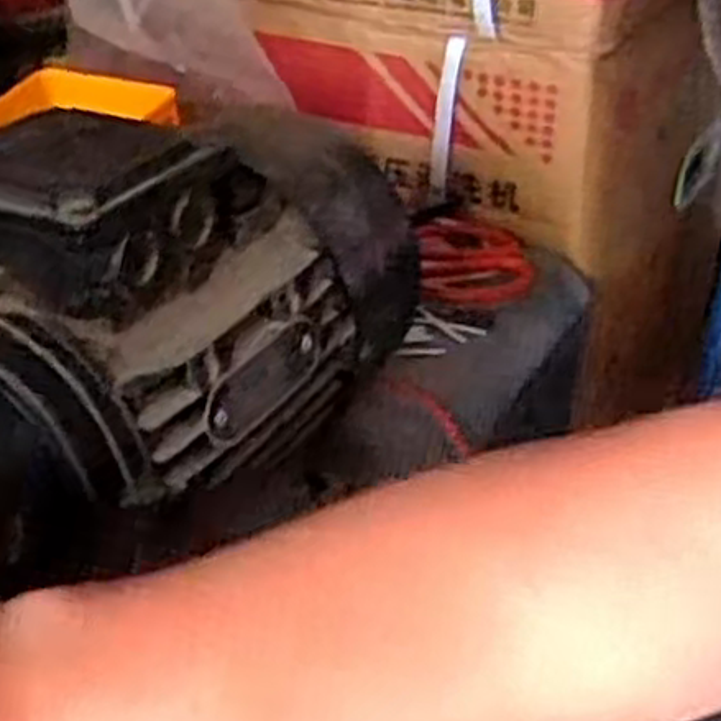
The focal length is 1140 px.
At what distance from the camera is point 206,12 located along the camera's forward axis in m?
0.633

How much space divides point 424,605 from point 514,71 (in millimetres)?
436

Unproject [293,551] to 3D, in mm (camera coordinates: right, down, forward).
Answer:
(-18, 48, 292)

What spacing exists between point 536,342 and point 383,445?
0.135m

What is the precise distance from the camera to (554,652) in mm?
298

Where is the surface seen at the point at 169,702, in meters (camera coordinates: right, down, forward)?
(-0.044, 0.077, 0.257)

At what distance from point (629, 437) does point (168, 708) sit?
0.487 feet

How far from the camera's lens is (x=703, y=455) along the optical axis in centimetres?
31.8

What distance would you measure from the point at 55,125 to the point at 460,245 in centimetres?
32.4

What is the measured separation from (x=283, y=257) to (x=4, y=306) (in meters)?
0.124

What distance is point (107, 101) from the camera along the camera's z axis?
1.992ft

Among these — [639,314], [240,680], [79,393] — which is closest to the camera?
[240,680]

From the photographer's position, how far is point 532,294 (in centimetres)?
66.4

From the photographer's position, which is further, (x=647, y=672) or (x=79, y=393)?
(x=79, y=393)

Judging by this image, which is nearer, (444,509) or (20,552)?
(444,509)

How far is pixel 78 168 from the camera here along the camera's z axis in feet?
1.282

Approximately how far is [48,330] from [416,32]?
1.214ft

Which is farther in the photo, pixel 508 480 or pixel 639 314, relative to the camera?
pixel 639 314

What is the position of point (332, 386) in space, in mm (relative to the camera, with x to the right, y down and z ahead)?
(-13, 11, 486)

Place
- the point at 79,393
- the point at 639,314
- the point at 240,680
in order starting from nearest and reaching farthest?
the point at 240,680 < the point at 79,393 < the point at 639,314

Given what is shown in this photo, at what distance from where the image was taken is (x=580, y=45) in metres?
0.625

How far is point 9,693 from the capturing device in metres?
0.245

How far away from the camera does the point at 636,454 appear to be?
12.63 inches
